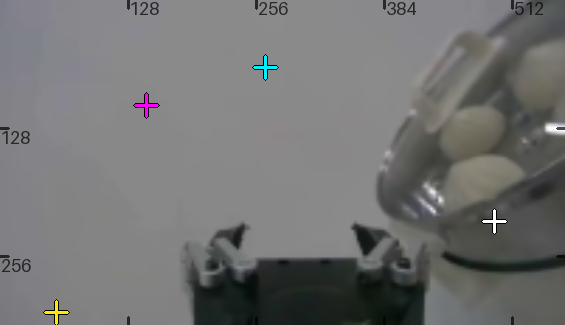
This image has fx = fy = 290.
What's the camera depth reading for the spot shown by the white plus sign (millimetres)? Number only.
206
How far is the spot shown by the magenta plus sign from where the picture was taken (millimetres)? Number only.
535
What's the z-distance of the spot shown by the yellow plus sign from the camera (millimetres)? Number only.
516
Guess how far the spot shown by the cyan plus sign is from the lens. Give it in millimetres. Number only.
571
